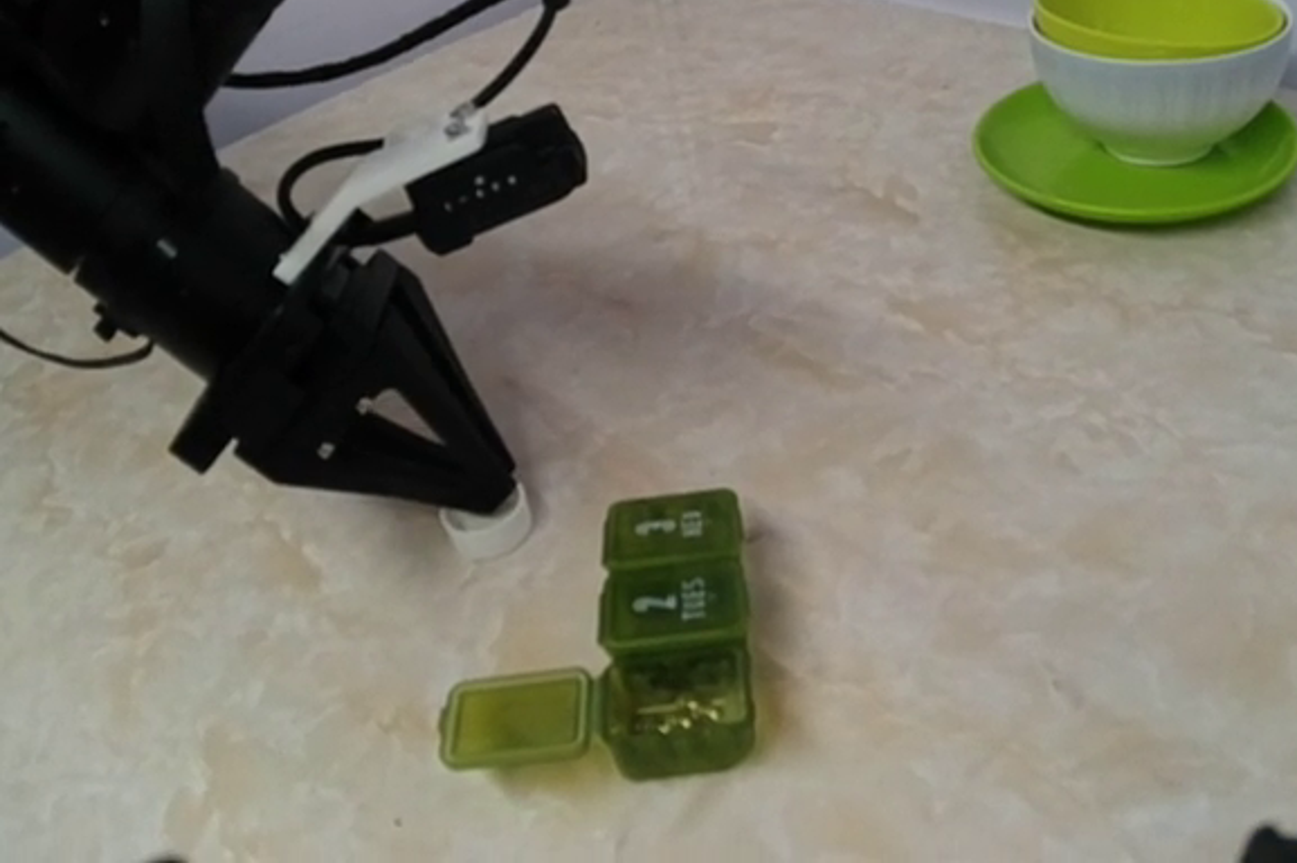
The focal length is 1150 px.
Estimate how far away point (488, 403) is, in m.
0.448
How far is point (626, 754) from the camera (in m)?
0.285
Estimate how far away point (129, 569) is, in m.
0.397
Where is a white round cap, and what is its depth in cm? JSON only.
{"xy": [477, 536], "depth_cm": 36.9}
